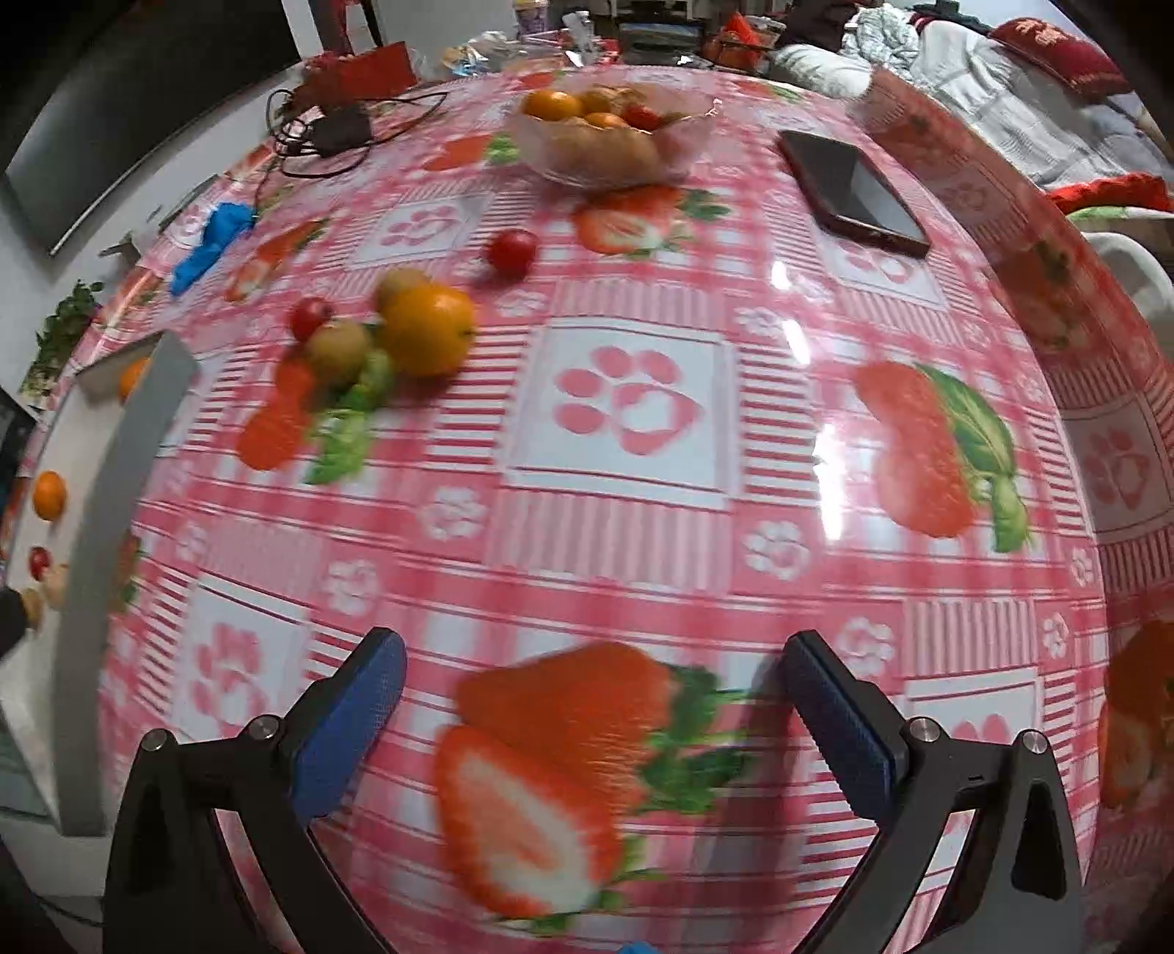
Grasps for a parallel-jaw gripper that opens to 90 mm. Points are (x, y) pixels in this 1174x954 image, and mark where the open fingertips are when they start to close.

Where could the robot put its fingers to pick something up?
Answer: [[284, 429], [408, 305]]

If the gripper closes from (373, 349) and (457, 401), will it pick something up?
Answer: No

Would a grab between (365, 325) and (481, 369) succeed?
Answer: No

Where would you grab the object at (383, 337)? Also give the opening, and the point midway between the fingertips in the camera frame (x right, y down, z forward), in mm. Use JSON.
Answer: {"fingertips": [[367, 385], [505, 314]], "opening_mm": 57, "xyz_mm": [-57, -56, 151]}

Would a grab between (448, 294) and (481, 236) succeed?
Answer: No

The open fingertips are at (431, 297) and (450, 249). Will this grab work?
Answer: No

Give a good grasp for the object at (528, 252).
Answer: [[466, 257], [562, 273]]

